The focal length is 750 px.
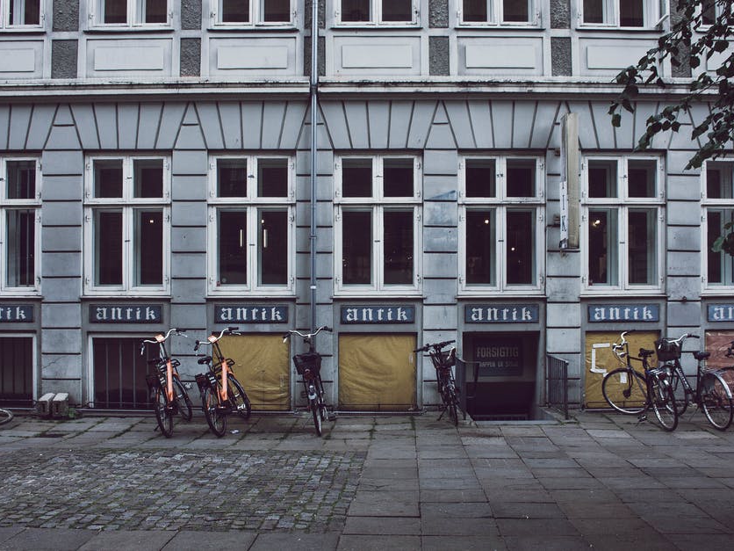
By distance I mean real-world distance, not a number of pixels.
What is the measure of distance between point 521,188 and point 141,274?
633 cm

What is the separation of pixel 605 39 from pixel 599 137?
162 cm

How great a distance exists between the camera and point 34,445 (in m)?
9.35

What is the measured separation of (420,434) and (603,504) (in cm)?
368

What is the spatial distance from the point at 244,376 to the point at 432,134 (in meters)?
4.85

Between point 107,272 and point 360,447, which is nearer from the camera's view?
point 360,447

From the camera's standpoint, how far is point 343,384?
11846 millimetres

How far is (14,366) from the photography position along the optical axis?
479 inches

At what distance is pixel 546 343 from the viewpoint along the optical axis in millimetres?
11823

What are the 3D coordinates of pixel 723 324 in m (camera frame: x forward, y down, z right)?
(11.96, 0.79, 5.73)

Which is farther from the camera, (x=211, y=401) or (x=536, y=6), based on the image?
(x=536, y=6)

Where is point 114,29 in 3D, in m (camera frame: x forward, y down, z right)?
(12.00, -3.95, -4.05)

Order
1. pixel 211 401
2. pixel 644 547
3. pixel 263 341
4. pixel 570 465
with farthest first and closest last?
1. pixel 263 341
2. pixel 211 401
3. pixel 570 465
4. pixel 644 547

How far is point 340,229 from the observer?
12.0 meters

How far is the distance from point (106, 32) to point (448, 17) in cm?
549

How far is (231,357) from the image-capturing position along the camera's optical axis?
11.9 m

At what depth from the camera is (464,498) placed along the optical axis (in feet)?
22.1

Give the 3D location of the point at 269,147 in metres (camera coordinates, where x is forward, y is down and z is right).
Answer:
(11.82, -2.03, -1.55)

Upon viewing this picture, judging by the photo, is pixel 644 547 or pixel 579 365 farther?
pixel 579 365

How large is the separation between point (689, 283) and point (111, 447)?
893 centimetres

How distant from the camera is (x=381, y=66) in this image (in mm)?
11905

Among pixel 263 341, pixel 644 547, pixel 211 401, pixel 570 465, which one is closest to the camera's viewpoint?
pixel 644 547

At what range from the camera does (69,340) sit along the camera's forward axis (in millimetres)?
11890
